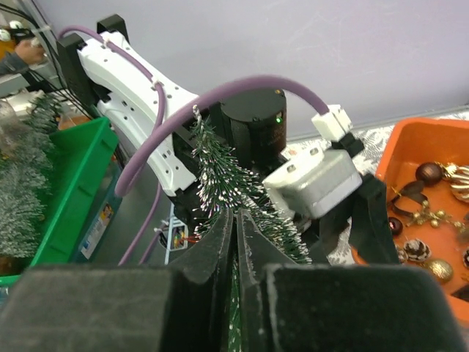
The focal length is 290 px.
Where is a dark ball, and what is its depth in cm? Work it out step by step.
Pixel: (429, 172)
Endpoints: (420, 165), (437, 182)
Apparent size = √((437 − 420)² + (182 − 165)²) = 24 px
Real size ≈ 4.5 cm
Depth = focal length × real size ÷ apparent size = 290 × 4.5 ÷ 24 = 54.4 cm
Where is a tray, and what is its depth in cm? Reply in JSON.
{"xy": [419, 139], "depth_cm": 59.6}
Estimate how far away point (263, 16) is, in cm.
61.3
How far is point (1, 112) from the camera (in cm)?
62.0
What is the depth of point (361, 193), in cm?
21.7
